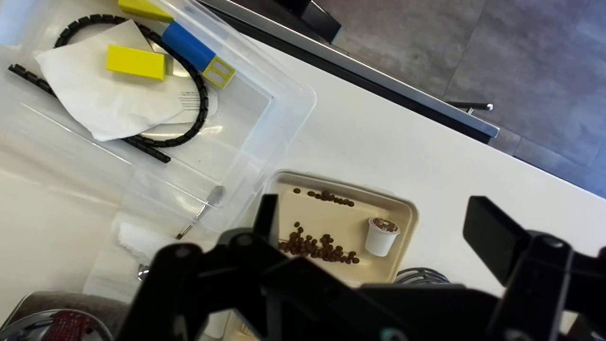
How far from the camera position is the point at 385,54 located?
139.8 centimetres

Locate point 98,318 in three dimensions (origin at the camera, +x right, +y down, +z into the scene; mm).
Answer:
(-244, 173, 411)

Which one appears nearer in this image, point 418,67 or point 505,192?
point 505,192

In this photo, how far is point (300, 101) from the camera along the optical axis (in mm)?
498

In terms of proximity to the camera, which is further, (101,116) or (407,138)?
(407,138)

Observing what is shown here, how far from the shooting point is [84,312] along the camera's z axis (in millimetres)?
407

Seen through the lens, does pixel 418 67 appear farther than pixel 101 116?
Yes

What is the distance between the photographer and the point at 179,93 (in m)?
0.452

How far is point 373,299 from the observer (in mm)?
87

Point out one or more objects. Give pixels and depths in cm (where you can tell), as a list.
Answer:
- clear plastic bin (293, 101)
- tray (341, 222): 55.2 cm

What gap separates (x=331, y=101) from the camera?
1.665 ft

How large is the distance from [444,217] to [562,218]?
237mm

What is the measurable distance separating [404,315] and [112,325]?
0.444 meters

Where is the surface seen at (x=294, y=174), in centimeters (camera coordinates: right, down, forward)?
(-1.7, 0.3, 50.8)

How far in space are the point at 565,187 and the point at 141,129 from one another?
2.298ft

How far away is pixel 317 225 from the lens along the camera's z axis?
0.546 metres

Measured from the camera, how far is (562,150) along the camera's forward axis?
1.672 meters

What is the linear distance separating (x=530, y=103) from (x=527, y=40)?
0.891 ft
